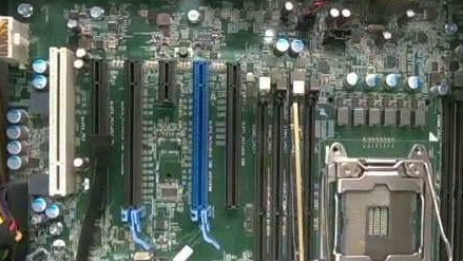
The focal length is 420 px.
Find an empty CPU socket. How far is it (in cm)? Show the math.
Location: (375, 221)
Endpoints: (323, 215), (431, 215)
Size in pixels = 431 − 323 = 108 px
Actual size ≈ 7.5 cm
Distance = focal length × actual size / size in pixels = 420 × 7.5 / 108 = 29.2 cm
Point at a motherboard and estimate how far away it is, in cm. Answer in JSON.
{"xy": [165, 89], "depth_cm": 25.3}
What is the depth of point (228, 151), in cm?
25.7
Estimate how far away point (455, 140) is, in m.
0.28
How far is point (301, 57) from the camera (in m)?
0.27
